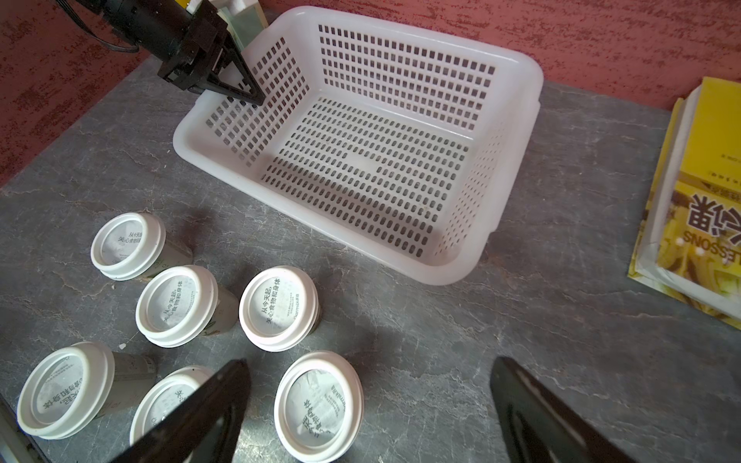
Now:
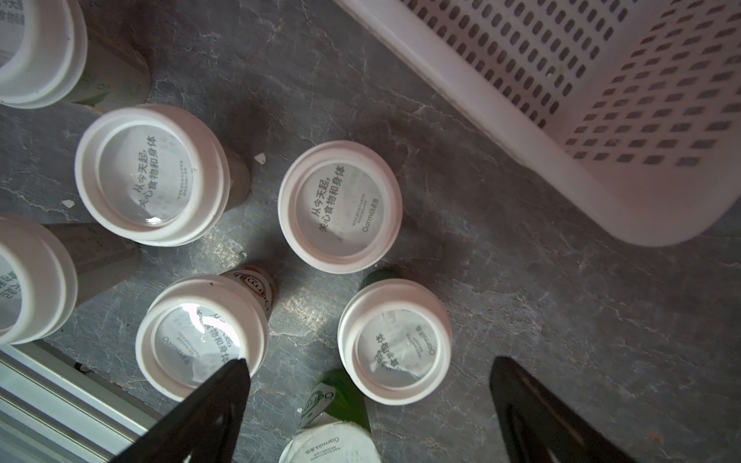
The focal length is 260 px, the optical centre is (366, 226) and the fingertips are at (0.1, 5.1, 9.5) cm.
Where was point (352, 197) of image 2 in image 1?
[285, 296]
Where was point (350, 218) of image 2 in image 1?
[285, 311]
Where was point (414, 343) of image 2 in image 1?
[332, 404]
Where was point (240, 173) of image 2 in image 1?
[231, 304]
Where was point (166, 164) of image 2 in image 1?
[184, 295]
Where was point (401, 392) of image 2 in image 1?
[322, 449]
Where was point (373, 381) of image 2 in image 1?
[299, 442]
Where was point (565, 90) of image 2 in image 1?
[433, 217]
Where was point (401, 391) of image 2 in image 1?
[321, 448]
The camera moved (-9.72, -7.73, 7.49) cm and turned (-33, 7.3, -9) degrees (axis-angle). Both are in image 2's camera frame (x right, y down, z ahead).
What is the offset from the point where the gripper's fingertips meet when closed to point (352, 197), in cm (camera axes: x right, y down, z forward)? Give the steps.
In image 1: (285, 296)
Lens distortion: small
Corrected for the turn = (285, 296) rotated by (33, -7.3, 9) degrees = (245, 124)
Shift in x = 245 - 352 = -107 px
Pixels from centre = 245 - 366 = -121 px
Depth = (focal length * move right - pixels from centre * move ahead) / shift = (260 * (-9.72) - (-121) * 7.49) / (-107) = (-2527.2 - (-906.29)) / (-107) = -1620.91 / (-107) = 15.1 cm
Right of the camera = (x - centre x) * depth / focal length = (352 - 366) * 15.1 / 260 = -0.8 cm
Down from the camera = (y - centre y) * depth / focal length = (197 - 226) * 15.1 / 260 = -1.7 cm
From the fingertips = (right, down, depth) - fingertips = (-0.8, -1.7, 15.1) - (0.1, 5.1, 9.5) = (-0.9, -6.8, 5.6) cm
Between the fingers? no
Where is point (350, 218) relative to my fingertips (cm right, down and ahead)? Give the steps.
In image 1: (285, 311)
Lens distortion: small
Corrected for the turn = (285, 311) rotated by (33, -7.3, 9) degrees = (246, 140)
Shift in x = 246 - 350 = -104 px
Pixels from centre = 246 - 366 = -120 px
Depth = (focal length * move right - pixels from centre * move ahead) / shift = (260 * (-9.72) - (-120) * 7.49) / (-104) = (-2527.2 - (-898.8)) / (-104) = -1628.4 / (-104) = 15.7 cm
Right of the camera = (x - centre x) * depth / focal length = (350 - 366) * 15.7 / 260 = -1.0 cm
Down from the camera = (y - centre y) * depth / focal length = (218 - 226) * 15.7 / 260 = -0.5 cm
From the fingertips = (right, down, depth) - fingertips = (-1.0, -0.5, 15.7) - (0.1, 5.1, 9.5) = (-1.1, -5.6, 6.2) cm
Between the fingers? no
